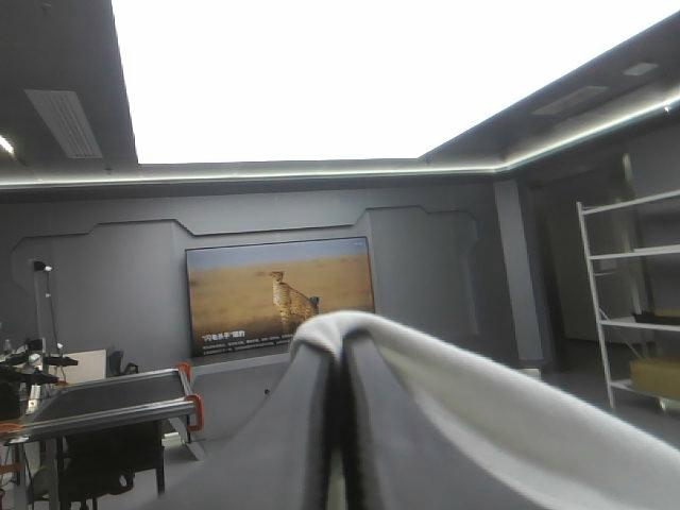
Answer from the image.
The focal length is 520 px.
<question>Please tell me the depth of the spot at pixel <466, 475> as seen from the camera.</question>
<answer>about 6.5 centimetres</answer>
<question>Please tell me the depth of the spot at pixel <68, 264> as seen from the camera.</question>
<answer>about 415.2 centimetres</answer>
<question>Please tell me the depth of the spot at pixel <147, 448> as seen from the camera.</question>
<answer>about 250.4 centimetres</answer>
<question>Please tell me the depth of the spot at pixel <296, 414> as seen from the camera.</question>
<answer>about 8.1 centimetres</answer>
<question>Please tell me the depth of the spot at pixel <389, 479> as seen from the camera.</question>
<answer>about 6.4 centimetres</answer>
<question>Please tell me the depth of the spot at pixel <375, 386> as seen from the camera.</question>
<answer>about 9.0 centimetres</answer>
